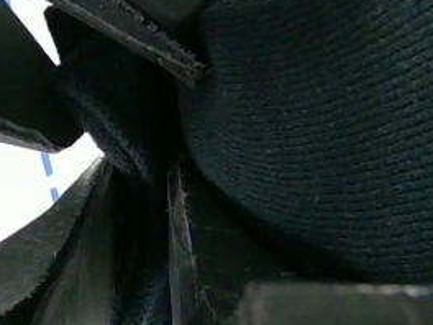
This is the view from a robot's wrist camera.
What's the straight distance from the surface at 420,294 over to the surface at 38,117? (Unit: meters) 0.106m
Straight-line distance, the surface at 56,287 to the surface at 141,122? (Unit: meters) 0.061m
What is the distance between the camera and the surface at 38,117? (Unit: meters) 0.129m
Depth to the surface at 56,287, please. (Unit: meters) 0.078m
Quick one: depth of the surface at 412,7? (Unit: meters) 0.075m
